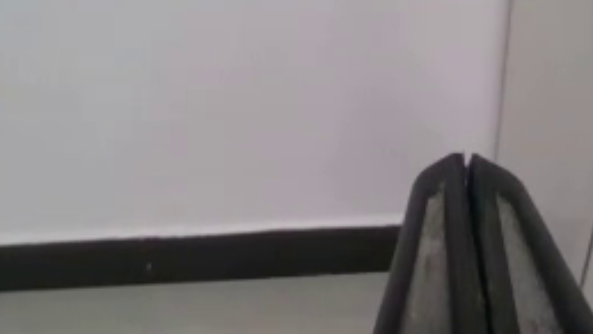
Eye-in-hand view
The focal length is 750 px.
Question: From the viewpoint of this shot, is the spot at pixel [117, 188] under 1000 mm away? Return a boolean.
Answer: True

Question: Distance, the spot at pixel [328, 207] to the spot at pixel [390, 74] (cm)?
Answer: Roughly 13.8 cm in a straight line.

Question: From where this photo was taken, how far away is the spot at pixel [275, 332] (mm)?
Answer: Depth: 655 mm.

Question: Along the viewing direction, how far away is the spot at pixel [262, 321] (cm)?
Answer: The camera is 66.5 cm from the spot at pixel [262, 321].

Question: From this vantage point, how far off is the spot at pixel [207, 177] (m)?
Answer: About 0.637 m.

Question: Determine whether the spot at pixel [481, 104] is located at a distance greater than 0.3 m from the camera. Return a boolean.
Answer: True

